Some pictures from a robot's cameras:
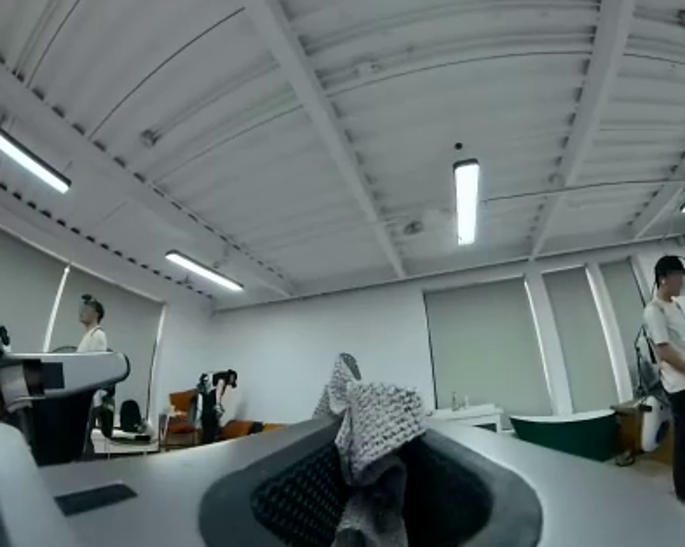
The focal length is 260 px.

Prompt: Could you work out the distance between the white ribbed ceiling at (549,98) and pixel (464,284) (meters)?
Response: 2.65 m.

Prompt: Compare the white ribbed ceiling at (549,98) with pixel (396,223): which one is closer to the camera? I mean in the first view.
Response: The white ribbed ceiling at (549,98).

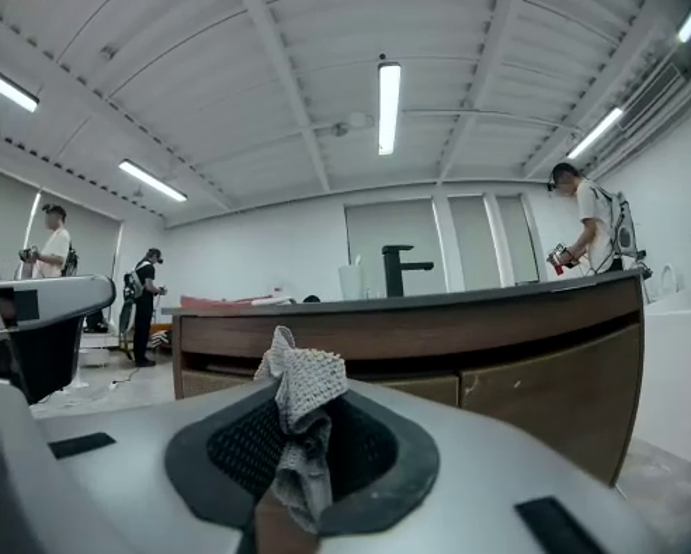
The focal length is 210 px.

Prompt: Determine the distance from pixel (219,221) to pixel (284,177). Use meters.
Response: 1.66 m.

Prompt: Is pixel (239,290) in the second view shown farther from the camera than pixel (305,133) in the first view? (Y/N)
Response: Y.

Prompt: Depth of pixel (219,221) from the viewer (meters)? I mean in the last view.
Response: 3.64 m.

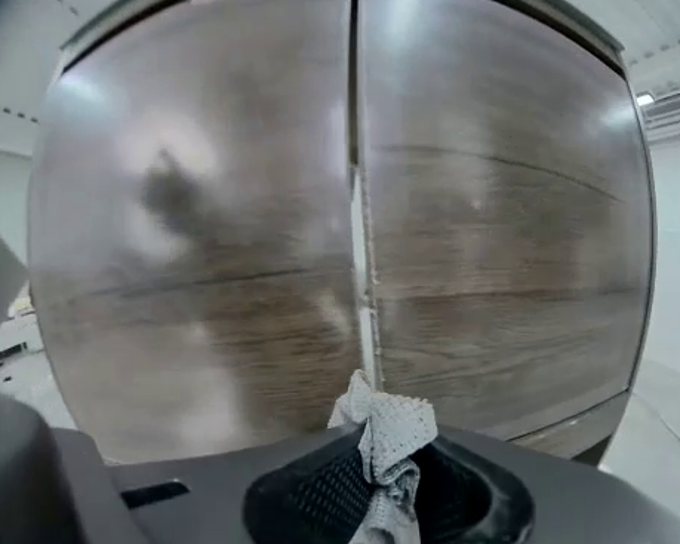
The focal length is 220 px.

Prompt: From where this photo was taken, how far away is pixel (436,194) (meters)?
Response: 0.31 m.

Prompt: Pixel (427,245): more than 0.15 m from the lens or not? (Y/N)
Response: Y.

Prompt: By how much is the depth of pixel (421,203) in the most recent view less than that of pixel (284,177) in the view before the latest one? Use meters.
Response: 2.83 m.

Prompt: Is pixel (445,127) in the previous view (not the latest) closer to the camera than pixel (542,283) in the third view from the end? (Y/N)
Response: Y.

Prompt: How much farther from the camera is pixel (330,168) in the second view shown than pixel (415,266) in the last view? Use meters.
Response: 2.76 m.

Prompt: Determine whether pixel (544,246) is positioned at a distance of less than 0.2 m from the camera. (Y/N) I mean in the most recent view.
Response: N.

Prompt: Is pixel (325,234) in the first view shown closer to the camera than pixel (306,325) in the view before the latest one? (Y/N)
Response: N.

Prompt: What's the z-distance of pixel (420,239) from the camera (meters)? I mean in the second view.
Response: 3.44 m.

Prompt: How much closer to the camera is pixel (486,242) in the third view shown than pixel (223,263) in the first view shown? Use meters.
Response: 3.43 m.

